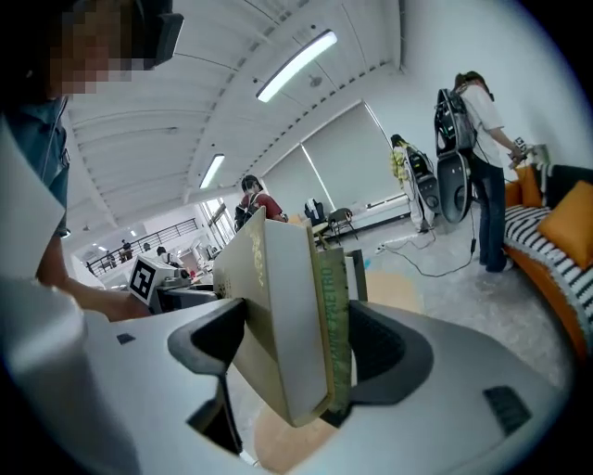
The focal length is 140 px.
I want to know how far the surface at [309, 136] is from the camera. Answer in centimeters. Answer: Roughly 295.3 cm.
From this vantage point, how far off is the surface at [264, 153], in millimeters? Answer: Roughly 3572 mm.
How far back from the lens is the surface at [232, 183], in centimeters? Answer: Roughly 430.3 cm.
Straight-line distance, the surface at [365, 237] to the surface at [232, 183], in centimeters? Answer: Roughly 431.9 cm.
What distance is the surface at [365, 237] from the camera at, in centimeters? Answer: Roughly 265.4 cm.
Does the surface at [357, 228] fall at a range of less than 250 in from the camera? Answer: Yes.
